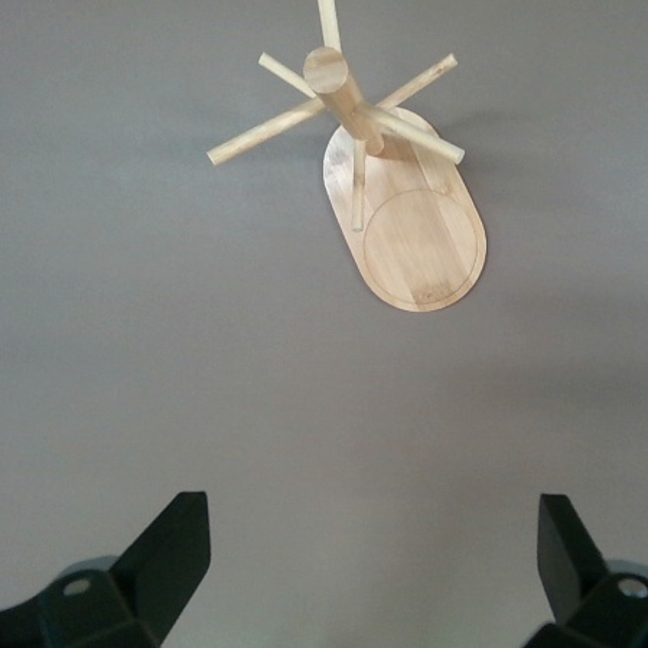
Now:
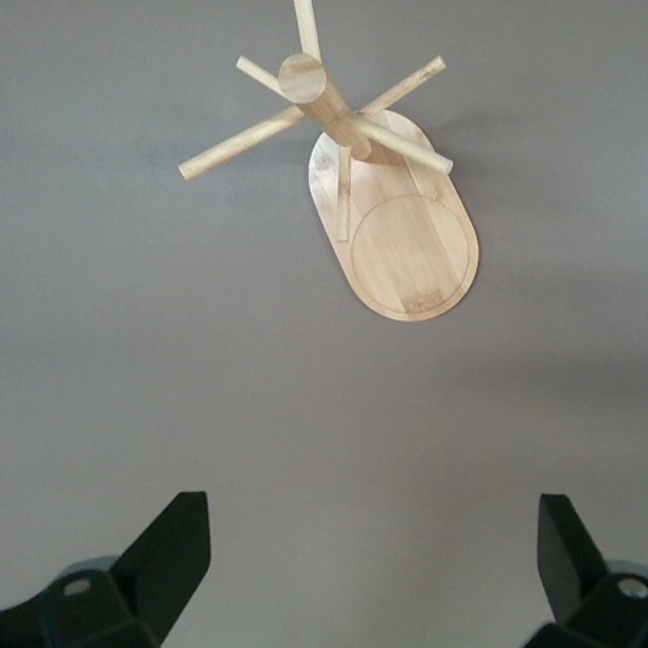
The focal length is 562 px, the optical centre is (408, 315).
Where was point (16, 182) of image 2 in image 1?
[43, 174]
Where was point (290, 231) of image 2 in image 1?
[305, 224]
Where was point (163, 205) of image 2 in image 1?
[183, 198]
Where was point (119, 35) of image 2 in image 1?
[143, 34]
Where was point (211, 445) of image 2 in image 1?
[225, 430]
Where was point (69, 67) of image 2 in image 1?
[96, 64]
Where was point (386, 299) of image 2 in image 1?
[396, 290]
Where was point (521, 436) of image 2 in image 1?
[526, 425]
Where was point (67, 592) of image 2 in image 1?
on the gripper
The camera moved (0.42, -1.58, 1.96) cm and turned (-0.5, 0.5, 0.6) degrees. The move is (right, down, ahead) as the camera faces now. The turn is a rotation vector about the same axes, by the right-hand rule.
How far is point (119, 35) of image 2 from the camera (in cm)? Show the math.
In image 1: (143, 34)
Lens distortion: small
Without the rotation = (143, 34) rotated by (0.5, -0.5, -0.6) degrees = (133, 29)
Disparity in x = 133 - 119 = 14 px
Pixels from centre = 133 - 408 = -275 px
Depth = (focal length * move right - pixels from centre * move ahead) / disparity = (562 * 0.42 - (-275) * 1.96) / 14 = (236.04 - (-539)) / 14 = 775.04 / 14 = 55.4 cm
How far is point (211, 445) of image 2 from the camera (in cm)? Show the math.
In image 1: (225, 430)
Lens distortion: small
Without the rotation = (225, 430) rotated by (0.5, -0.5, -0.6) degrees = (221, 427)
Disparity in y = 427 - 445 = -18 px
Pixels from centre = 427 - 315 = 112 px
Depth = (focal length * move down - pixels from centre * move ahead) / disparity = (562 * (-1.58) - 112 * 1.96) / (-18) = (-887.96 - 219.52) / (-18) = -1107.48 / (-18) = 61.5 cm
